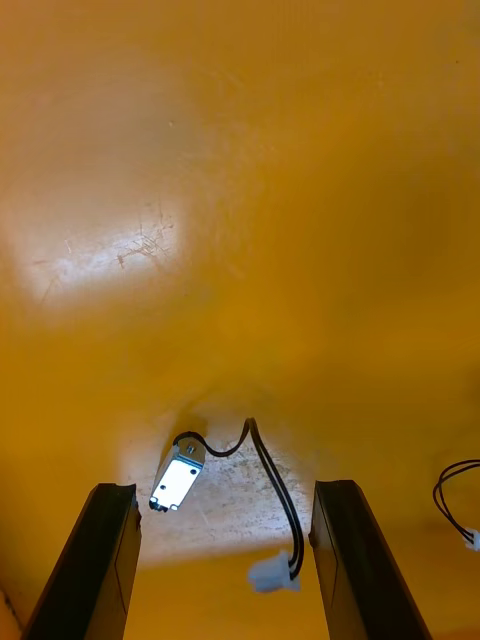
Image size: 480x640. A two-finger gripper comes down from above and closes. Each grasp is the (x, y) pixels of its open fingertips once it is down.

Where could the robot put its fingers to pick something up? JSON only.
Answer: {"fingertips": [[131, 447], [220, 492]]}

